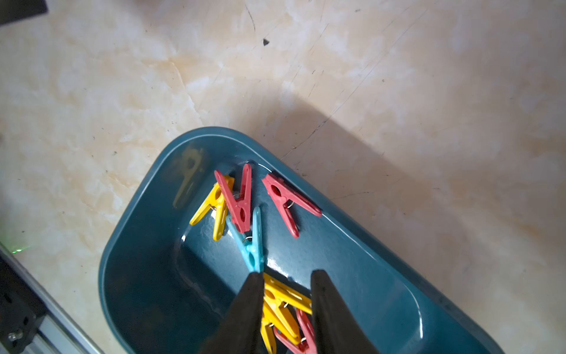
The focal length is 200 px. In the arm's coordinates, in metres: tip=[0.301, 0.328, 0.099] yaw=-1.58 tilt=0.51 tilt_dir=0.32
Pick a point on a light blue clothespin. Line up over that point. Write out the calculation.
Light blue clothespin: pixel (250, 248)
Where the gripper would land: (301, 237)
Error right in the image ≈ -0.044 m
Error up in the image ≈ -0.008 m
Image right, in the arm's axes = (cos(yaw), sin(yaw)) = (cos(-1.58), sin(-1.58)) = (-0.009, -1.000)
Image up, in the arm's axes = (-sin(yaw), cos(yaw)) = (1.000, -0.009)
Move = error right × image right + error up × image up = -0.044 × (-0.009, -1.000) + (-0.008) × (1.000, -0.009) = (-0.008, 0.044) m
Target = tip + move = (0.301, 0.328) + (-0.008, 0.044) = (0.293, 0.372) m
Length of the move = √((-0.008)² + 0.044²) = 0.045 m
Lined up before the move (within 0.02 m)? 0.045 ≥ 0.02, so no
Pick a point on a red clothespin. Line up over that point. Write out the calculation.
Red clothespin: pixel (280, 193)
Where the gripper would land: (301, 237)
Error right in the image ≈ -0.016 m
Error up in the image ≈ 0.038 m
Image right, in the arm's axes = (cos(yaw), sin(yaw)) = (cos(-1.58), sin(-1.58)) = (-0.009, -1.000)
Image up, in the arm's axes = (-sin(yaw), cos(yaw)) = (1.000, -0.009)
Move = error right × image right + error up × image up = -0.016 × (-0.009, -1.000) + 0.038 × (1.000, -0.009) = (0.038, 0.016) m
Target = tip + move = (0.301, 0.328) + (0.038, 0.016) = (0.339, 0.344) m
Length of the move = √(0.038² + 0.016²) = 0.041 m
Lined up before the move (within 0.02 m)? 0.041 ≥ 0.02, so no
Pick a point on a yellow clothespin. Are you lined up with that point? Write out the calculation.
Yellow clothespin: pixel (215, 202)
Where the gripper would land: (301, 237)
Error right in the image ≈ -0.076 m
Error up in the image ≈ 0.029 m
Image right, in the arm's axes = (cos(yaw), sin(yaw)) = (cos(-1.58), sin(-1.58)) = (-0.009, -1.000)
Image up, in the arm's axes = (-sin(yaw), cos(yaw)) = (1.000, -0.009)
Move = error right × image right + error up × image up = -0.076 × (-0.009, -1.000) + 0.029 × (1.000, -0.009) = (0.030, 0.076) m
Target = tip + move = (0.301, 0.328) + (0.030, 0.076) = (0.331, 0.404) m
Length of the move = √(0.030² + 0.076²) = 0.082 m
Lined up (within 0.02 m)? 0.082 ≥ 0.02, so no
